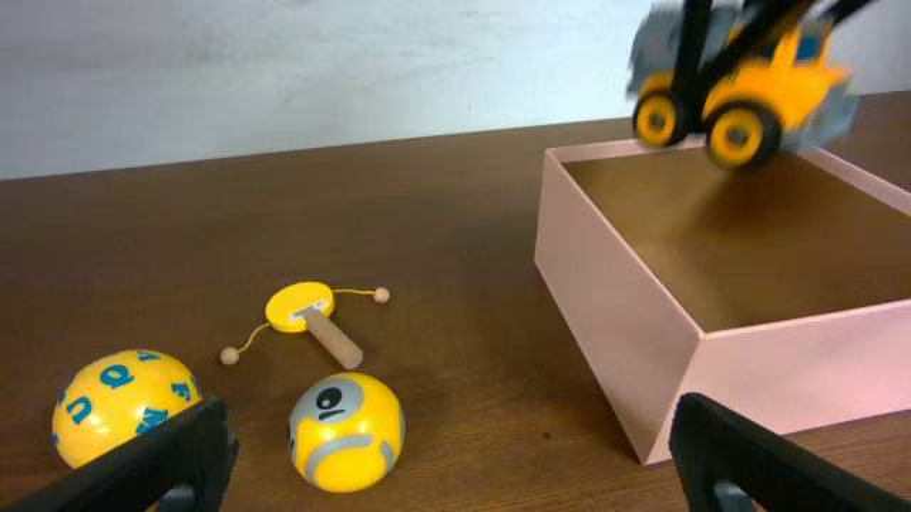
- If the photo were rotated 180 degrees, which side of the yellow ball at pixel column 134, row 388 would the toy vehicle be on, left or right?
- Left
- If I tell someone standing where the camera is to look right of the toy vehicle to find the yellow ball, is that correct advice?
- No
